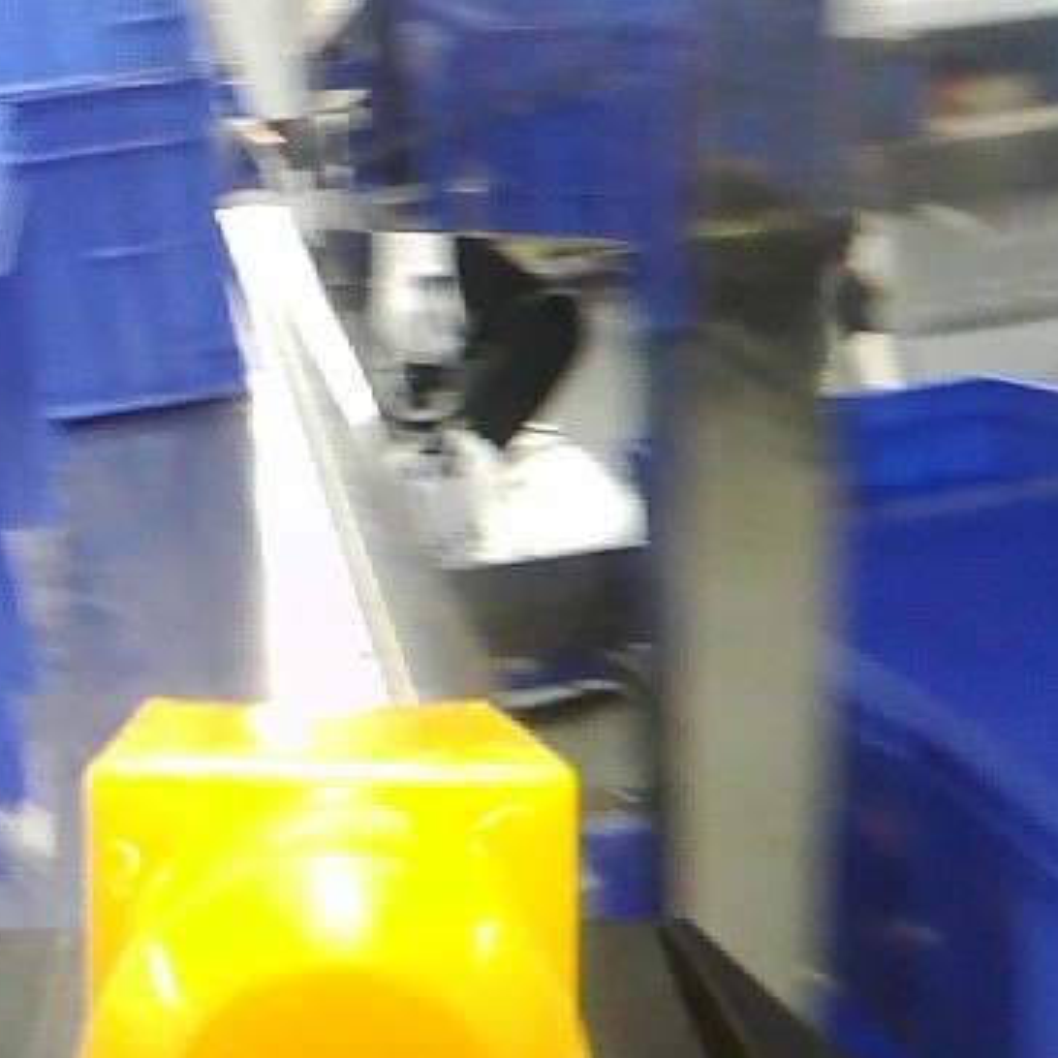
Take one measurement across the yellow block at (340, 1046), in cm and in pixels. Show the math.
Actual size ≈ 3.0 cm
Edges: (85, 1046), (588, 1046)
Size in pixels = 588 - 85 = 503 px
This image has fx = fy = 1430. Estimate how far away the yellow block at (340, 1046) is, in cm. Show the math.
Depth = focal length · actual size / size in pixels = 1430 · 3.0 / 503 = 8.5 cm
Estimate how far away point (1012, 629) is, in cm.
81.7
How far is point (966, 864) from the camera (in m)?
0.511
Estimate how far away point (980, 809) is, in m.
0.492
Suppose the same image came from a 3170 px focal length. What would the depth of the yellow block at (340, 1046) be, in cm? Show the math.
Depth = focal length · actual size / size in pixels = 3170 · 3.0 / 503 = 18.9 cm
